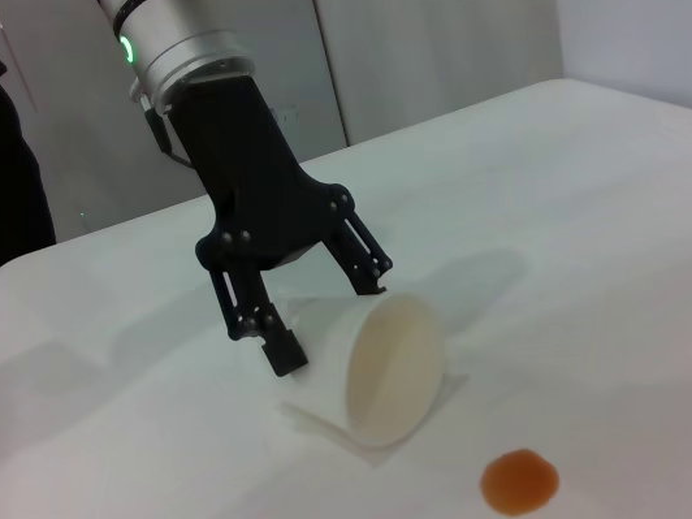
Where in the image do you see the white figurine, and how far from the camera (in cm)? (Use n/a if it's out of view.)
n/a
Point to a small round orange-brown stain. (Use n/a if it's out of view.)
(518, 481)
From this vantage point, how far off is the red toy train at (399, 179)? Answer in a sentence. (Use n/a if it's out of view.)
n/a
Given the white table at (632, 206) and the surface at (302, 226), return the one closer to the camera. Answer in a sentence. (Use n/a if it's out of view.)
Comparing how far the white table at (632, 206) and the surface at (302, 226) are from the camera, the nearer is the surface at (302, 226).
